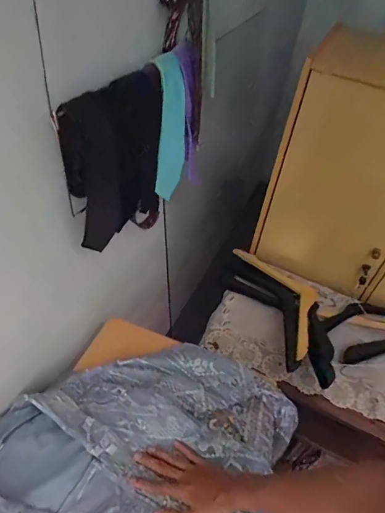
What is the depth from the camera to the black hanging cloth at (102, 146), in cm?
64.1
